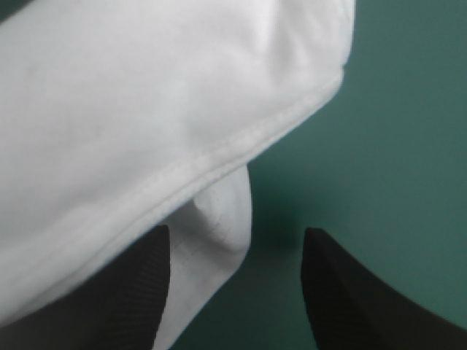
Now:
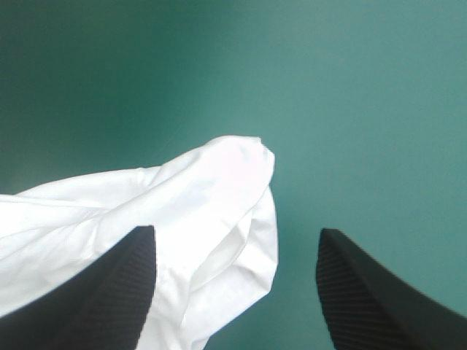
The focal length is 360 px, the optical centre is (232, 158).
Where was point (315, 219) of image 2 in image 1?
[377, 202]
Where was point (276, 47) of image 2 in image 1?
out of view
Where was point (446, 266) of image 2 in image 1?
out of view
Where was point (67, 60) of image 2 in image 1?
out of view
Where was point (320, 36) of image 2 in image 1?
out of view
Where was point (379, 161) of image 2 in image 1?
out of view
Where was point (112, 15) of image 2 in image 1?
out of view
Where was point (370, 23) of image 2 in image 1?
out of view
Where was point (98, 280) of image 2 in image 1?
on the gripper
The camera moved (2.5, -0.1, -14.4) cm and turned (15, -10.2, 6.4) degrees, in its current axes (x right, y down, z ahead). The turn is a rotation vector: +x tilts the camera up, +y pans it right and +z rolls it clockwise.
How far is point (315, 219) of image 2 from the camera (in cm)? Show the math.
Same point in image 1: (377, 202)
Lens distortion: small
Without the rotation = (377, 202) rotated by (-15, 10.2, -6.4) degrees = (483, 289)
Shift in x = 483 - 315 = 168 px
Pixels from centre = 483 - 232 = 251 px
Depth = (focal length * move right - pixels from centre * move ahead) / shift = (360 * 2.5 - 251 * (-14.4)) / 168 = (900 - (-3614.4)) / 168 = 4514.4 / 168 = 26.9 cm
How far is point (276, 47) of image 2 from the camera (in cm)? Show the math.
Same point in image 1: out of view, so can't triangulate
Depth by eye ~ 28.6 cm
